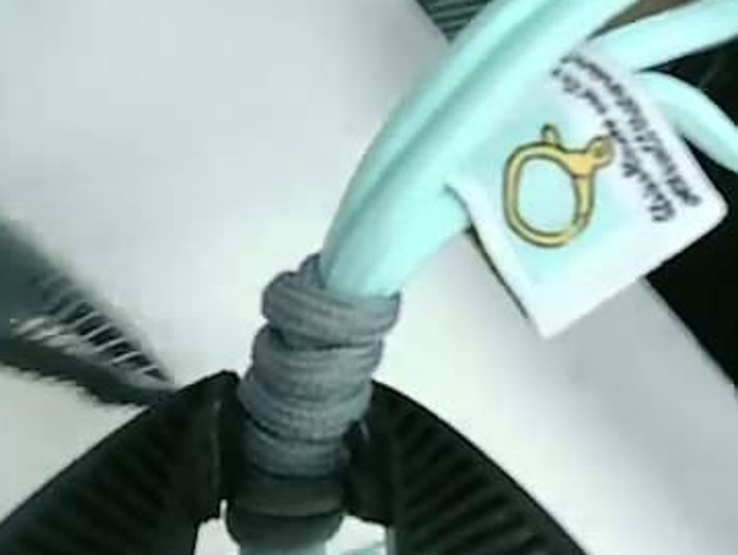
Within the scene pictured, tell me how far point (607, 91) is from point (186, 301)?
14.43 inches

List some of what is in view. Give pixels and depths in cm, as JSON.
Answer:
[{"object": "strap", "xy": [471, 130], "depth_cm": 11.7}]

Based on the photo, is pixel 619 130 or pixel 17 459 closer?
pixel 619 130

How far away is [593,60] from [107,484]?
82mm

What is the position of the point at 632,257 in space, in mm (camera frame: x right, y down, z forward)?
(35, -3, 124)

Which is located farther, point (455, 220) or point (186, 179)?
point (186, 179)

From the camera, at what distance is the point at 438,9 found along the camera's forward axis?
1.266 metres

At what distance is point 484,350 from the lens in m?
0.510

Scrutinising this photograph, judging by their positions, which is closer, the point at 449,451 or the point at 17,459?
the point at 449,451

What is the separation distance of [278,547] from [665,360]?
0.453m

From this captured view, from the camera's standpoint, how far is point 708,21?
13.6 cm

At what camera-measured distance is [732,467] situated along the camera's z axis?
20.49 inches

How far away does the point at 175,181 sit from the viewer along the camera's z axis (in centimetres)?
50.7

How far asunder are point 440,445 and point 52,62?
1.565ft

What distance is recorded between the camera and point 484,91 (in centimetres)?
11.6

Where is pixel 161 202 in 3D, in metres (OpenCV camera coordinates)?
(-0.113, -0.041, 0.497)

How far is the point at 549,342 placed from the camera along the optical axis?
528 millimetres

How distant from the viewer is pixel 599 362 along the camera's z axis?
0.532 m
